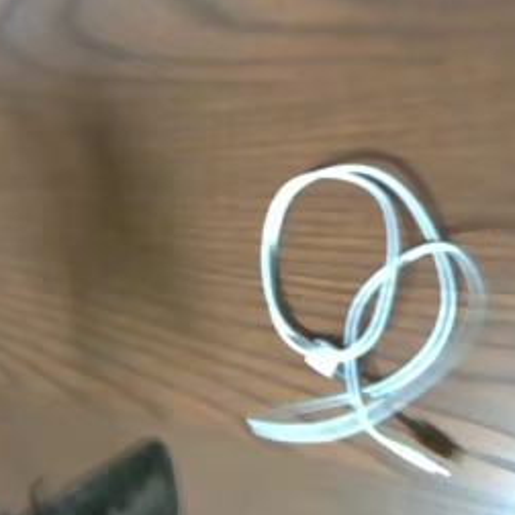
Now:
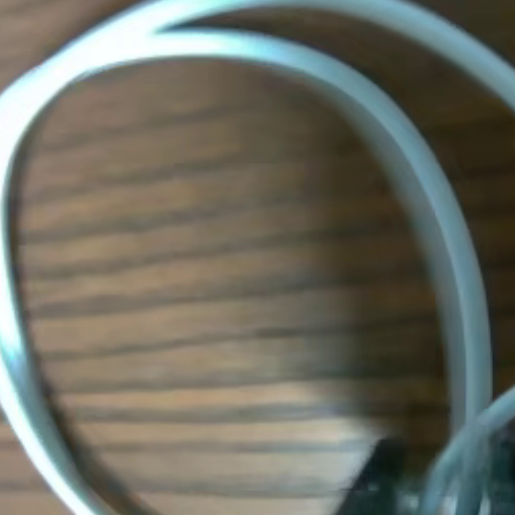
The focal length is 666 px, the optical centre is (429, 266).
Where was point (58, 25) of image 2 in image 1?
[316, 158]
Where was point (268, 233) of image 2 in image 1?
[357, 232]
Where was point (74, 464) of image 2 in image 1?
[278, 299]
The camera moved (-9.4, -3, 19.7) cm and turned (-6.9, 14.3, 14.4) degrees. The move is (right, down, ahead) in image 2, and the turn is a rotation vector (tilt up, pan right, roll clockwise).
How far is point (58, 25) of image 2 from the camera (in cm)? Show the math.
In image 1: (316, 158)
Lens distortion: small
With the camera's turn undone = (316, 158) rotated by (6.9, -14.3, -14.4) degrees = (92, 119)
Shift in y = 119 − 25 = 94 px
Pixels from centre = 119 − 266 = -147 px
Depth = (focal length × move down − pixels from centre × move ahead) ÷ shift = (666 × (-3) − (-147) × 19.7) ÷ 94 = (-1998 − (-2895.9)) ÷ 94 = 897.9 ÷ 94 = 9.6 cm
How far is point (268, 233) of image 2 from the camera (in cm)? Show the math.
In image 1: (357, 232)
Lens distortion: small
With the camera's turn undone = (357, 232) rotated by (6.9, -14.3, -14.4) degrees = (163, 189)
Shift in x = 163 − 268 = -105 px
Pixels from centre = 163 − 429 = -266 px
Depth = (focal length × move right − pixels from centre × move ahead) ÷ shift = (666 × (-9.4) − (-266) × 19.7) ÷ (-105) = (-6260.4 − (-5240.2)) ÷ (-105) = -1020.2 ÷ (-105) = 9.7 cm
